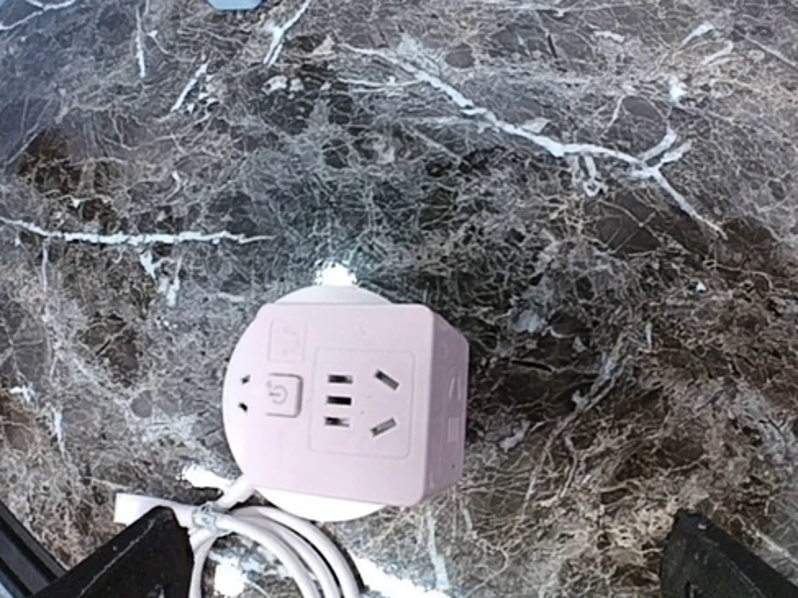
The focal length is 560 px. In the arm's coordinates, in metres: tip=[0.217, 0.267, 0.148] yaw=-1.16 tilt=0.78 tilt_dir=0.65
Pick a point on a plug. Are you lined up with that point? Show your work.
Plug: at (344, 394)
Going straight down, the gripper lands at: (507, 484)
Gap right in the picture ~ -0.038 m
Gap up in the picture ~ 0.034 m
Picture right, in the arm's axes = (cos(yaw), sin(yaw)) = (cos(-1.16), sin(-1.16)) = (0.399, -0.917)
Picture up, in the arm's axes = (-sin(yaw), cos(yaw)) = (0.917, 0.399)
Move = gap right * picture right + gap up * picture up = -0.038 * (0.399, -0.917) + 0.034 * (0.917, 0.399) = (0.016, 0.048) m
Target = tip + move = (0.217, 0.267) + (0.016, 0.048) = (0.233, 0.315) m
Distance to move = sqrt(0.016**2 + 0.048**2) = 0.051 m
Lined up (within 0.02 m)? 0.051 >= 0.02, so no
